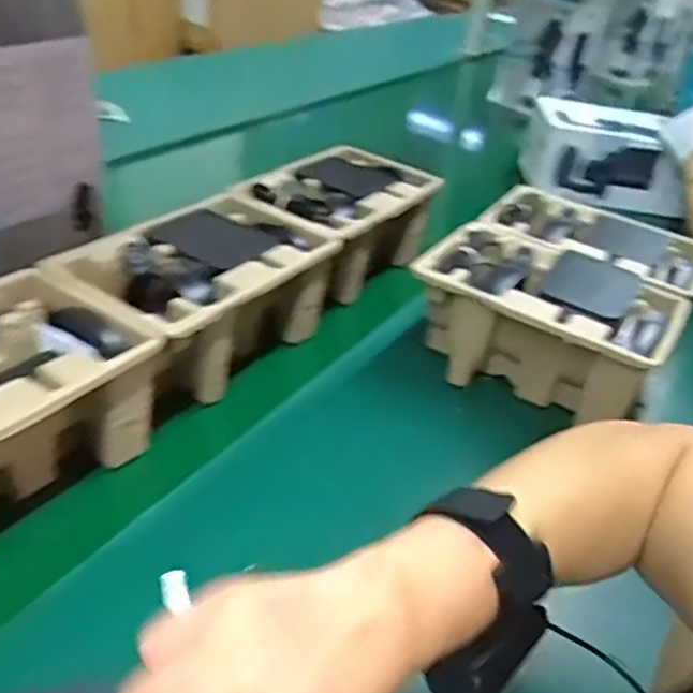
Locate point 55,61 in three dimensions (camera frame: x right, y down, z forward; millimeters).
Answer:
(-257, -251, 644)

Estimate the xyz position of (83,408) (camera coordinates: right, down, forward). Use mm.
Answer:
(-192, 45, 523)

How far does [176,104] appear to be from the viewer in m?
2.154

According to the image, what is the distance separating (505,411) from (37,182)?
48.4 centimetres

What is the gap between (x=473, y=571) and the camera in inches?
11.75

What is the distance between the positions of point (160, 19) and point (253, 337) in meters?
1.696

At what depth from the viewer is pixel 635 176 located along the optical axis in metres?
1.124

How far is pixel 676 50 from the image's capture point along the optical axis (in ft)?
6.960

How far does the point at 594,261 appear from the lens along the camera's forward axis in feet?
2.252

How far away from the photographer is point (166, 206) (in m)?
2.239

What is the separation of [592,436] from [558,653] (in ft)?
0.544

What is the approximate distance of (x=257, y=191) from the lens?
0.733 m

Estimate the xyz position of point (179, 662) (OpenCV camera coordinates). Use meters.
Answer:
(-0.058, 0.110, 0.244)

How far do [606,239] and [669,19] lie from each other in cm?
158.4

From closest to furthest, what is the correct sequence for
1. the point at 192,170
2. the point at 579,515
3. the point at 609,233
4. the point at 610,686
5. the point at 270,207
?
the point at 579,515 → the point at 610,686 → the point at 270,207 → the point at 609,233 → the point at 192,170

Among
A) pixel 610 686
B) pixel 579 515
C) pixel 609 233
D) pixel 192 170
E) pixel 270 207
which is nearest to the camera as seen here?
pixel 579 515

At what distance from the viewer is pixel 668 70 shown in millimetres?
2191

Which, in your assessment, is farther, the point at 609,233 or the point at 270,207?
the point at 609,233

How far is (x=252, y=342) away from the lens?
26.89 inches

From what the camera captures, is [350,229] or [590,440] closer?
[590,440]

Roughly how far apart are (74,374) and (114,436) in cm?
8.3

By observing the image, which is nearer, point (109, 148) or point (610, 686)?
point (610, 686)

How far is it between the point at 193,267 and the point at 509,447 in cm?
33.0
